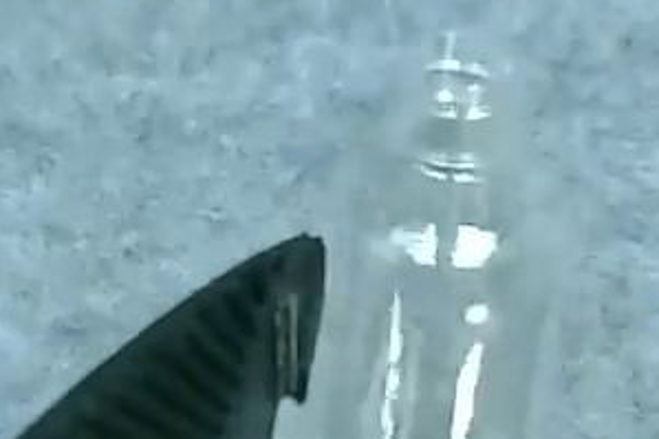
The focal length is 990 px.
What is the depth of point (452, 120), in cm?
16.6
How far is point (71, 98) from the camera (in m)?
0.17
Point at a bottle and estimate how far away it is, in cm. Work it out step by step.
Location: (441, 292)
Edge pixels: (337, 315), (541, 352)
Size in pixels = √((541 - 337)² + (352 - 315)²) = 207 px
Physical size ≈ 3.9 cm
Distance = focal length · physical size / size in pixels = 990 · 3.9 / 207 = 18.7 cm
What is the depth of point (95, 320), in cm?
19.3
